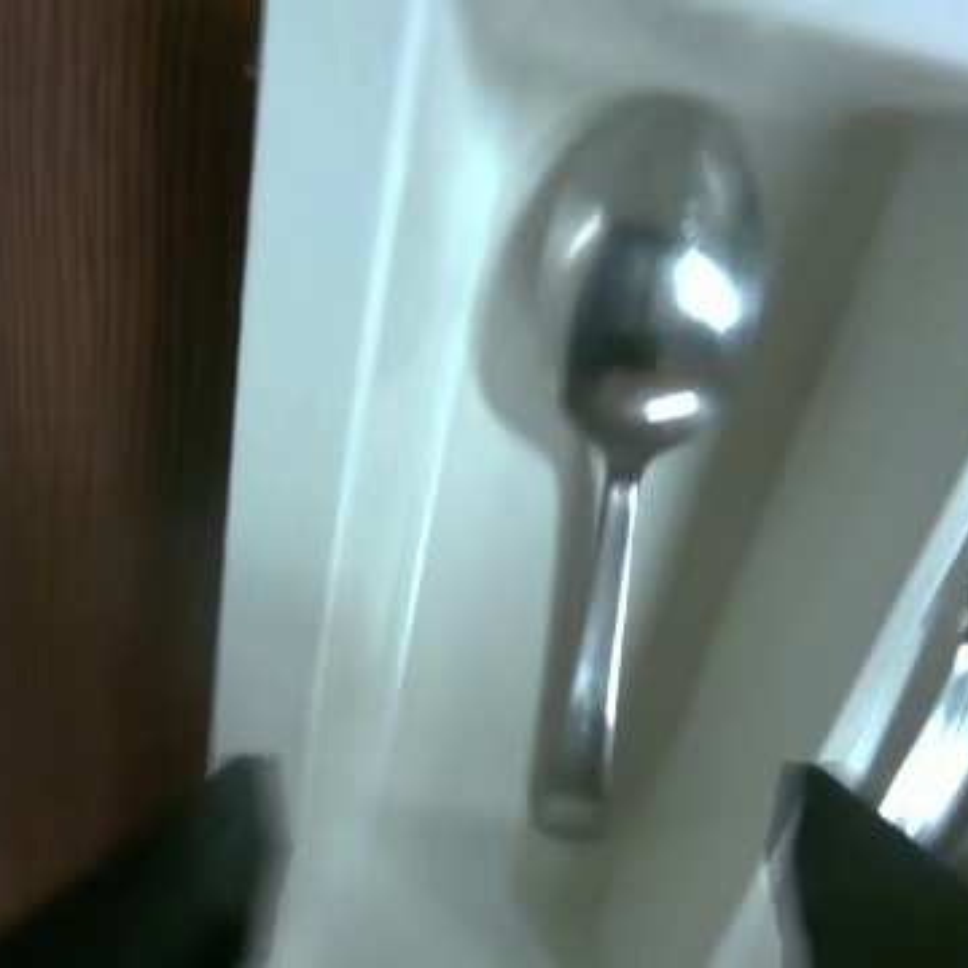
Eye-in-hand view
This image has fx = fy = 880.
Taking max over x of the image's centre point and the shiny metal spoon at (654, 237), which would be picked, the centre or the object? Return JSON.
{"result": "the object"}
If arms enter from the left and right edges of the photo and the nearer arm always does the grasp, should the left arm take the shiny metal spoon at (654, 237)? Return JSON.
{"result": "no"}
